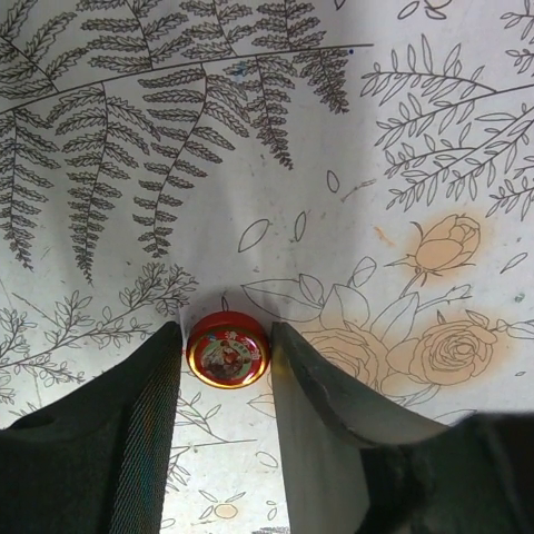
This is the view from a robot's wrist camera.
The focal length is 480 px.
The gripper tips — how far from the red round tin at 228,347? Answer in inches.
0.2

